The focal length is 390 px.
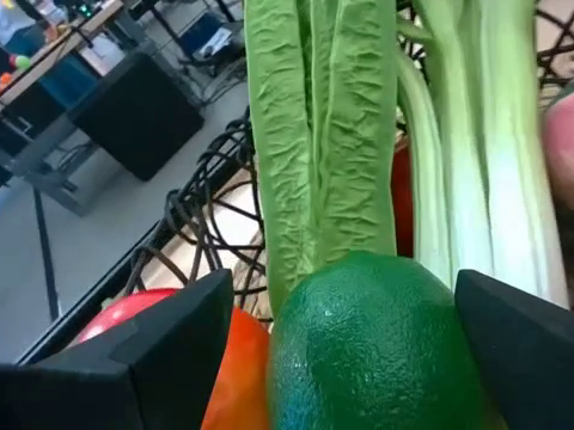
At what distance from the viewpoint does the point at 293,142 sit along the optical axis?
0.553 ft

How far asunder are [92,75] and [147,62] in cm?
57.7

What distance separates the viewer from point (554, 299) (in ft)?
0.386

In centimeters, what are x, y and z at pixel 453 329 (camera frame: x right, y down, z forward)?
(4.4, 3.0, 9.9)

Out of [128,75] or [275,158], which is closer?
[275,158]

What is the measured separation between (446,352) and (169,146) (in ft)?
8.978

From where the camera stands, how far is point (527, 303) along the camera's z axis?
0.257ft

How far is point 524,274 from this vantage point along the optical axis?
4.94 inches

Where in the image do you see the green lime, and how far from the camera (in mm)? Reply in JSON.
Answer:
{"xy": [373, 348], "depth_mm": 98}

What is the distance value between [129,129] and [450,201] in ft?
8.622

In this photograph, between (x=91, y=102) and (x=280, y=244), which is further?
(x=91, y=102)

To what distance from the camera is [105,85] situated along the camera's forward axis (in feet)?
7.939

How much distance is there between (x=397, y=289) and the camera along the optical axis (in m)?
0.108

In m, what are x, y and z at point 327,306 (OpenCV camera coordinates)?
(0.012, 0.026, 0.110)

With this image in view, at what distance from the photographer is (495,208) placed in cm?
13.9

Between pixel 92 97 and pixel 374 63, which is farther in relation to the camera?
pixel 92 97

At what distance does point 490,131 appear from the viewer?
15.1cm

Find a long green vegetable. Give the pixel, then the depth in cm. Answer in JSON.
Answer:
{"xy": [319, 133], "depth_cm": 16.6}

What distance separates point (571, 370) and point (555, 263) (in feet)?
0.245
